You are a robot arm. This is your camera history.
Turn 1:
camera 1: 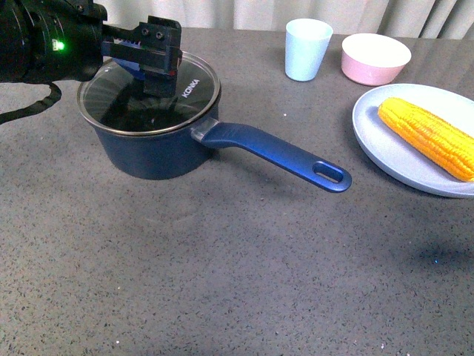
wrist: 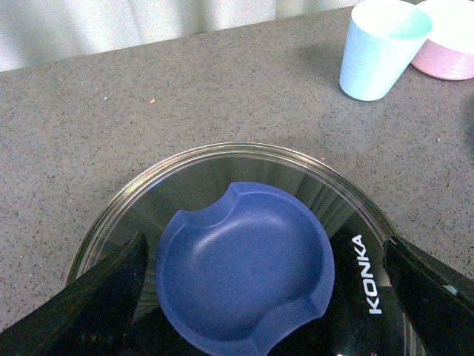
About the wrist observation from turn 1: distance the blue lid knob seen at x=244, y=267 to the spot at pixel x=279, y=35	0.40m.
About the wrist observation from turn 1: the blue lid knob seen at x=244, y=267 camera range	0.10m.
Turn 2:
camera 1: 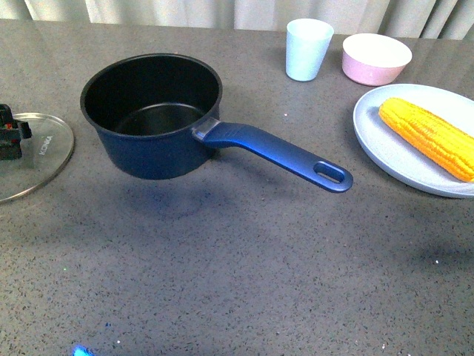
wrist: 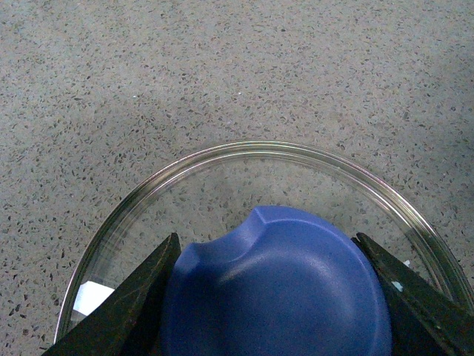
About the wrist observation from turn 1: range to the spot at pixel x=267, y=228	0.11m.
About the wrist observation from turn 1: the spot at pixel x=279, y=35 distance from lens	0.41m.
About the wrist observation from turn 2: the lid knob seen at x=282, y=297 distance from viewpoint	0.08m.
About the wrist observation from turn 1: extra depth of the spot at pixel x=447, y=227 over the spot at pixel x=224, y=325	0.15m.
